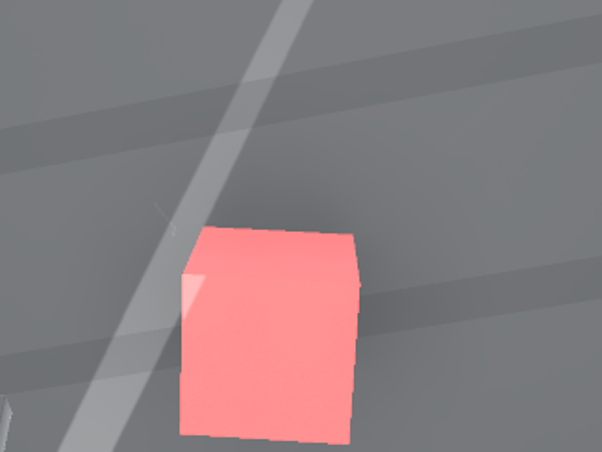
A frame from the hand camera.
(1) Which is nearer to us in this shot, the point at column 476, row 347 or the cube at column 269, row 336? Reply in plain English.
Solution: Of the point at column 476, row 347 and the cube at column 269, row 336, the one in front from the camera's view is the cube at column 269, row 336.
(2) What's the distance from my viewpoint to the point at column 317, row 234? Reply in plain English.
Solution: Along the camera's viewing axis, the point at column 317, row 234 is 0.236 m out.
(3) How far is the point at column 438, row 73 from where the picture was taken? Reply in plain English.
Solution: The distance from the camera to the point at column 438, row 73 comes out to 0.226 m.
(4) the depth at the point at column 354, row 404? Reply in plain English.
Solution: The point at column 354, row 404 lies at roughly 0.250 m from the camera.
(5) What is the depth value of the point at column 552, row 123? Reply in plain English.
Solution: The point at column 552, row 123 appears at a camera distance of 0.229 m.
